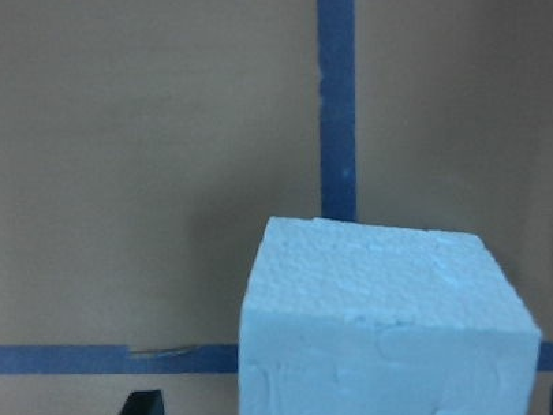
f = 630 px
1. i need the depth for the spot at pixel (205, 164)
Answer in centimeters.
17.5 centimeters.
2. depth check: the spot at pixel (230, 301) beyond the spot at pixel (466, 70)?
yes
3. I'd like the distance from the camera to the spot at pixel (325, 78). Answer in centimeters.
The camera is 16.5 centimeters from the spot at pixel (325, 78).
